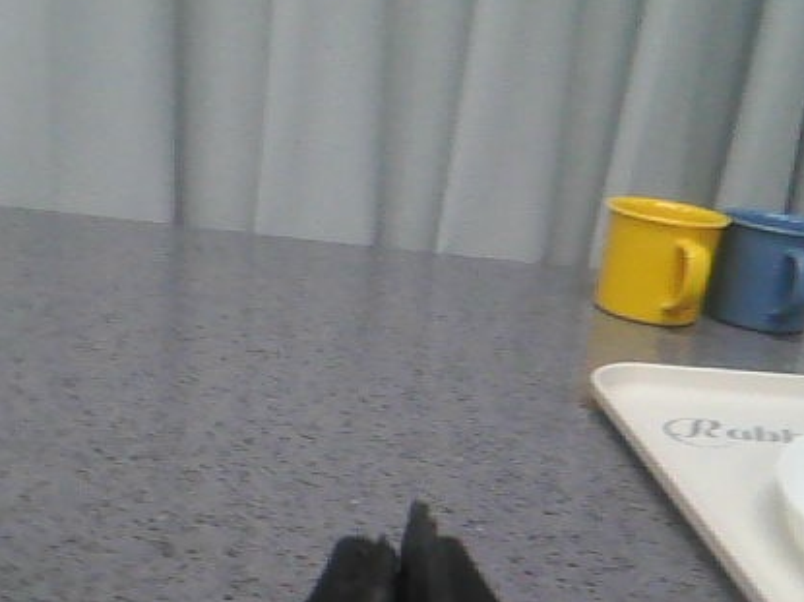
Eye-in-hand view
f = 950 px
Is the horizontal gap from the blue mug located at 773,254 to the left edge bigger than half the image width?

yes

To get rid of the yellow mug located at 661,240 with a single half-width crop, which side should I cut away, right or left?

right

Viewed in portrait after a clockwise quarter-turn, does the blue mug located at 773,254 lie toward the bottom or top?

bottom

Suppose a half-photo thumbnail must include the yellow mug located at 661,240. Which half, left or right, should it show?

right

